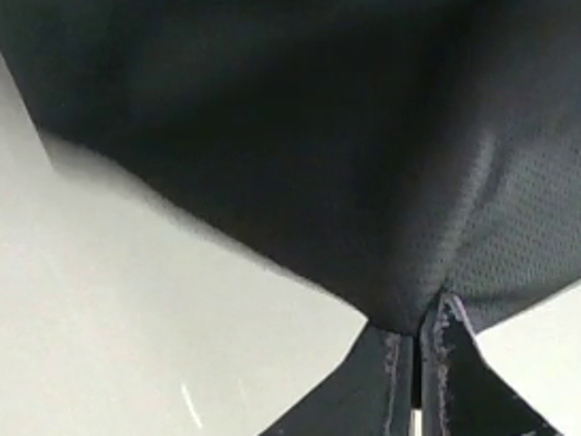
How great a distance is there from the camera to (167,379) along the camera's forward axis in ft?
0.896

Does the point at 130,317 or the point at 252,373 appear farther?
the point at 252,373

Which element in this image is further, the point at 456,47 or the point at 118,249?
the point at 118,249

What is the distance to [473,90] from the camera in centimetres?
15.2

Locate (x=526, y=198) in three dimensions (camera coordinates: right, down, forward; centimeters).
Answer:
(4.2, -0.3, 14.3)

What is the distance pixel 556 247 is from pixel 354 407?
0.239ft

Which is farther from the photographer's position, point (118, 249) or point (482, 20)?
point (118, 249)

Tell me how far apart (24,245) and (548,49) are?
0.150 m

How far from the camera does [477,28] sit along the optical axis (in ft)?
0.570

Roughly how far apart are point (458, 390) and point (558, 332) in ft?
0.995

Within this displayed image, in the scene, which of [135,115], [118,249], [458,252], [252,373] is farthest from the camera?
[252,373]

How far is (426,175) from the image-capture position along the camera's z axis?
138 millimetres

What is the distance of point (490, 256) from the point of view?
5.52 inches

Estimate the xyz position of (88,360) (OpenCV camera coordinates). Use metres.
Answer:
(-0.059, 0.042, 0.257)

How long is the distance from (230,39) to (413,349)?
13.6 cm

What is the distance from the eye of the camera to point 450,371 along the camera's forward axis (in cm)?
10.3

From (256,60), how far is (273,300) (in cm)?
9.5

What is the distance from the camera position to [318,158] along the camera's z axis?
0.536ft

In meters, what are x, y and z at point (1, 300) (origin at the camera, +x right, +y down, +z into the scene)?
(-0.077, 0.022, 0.238)

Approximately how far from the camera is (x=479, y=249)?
13.8 cm

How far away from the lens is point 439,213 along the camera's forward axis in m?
0.134

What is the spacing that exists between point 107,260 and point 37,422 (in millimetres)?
51

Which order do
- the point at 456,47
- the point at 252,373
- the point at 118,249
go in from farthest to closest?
1. the point at 252,373
2. the point at 118,249
3. the point at 456,47
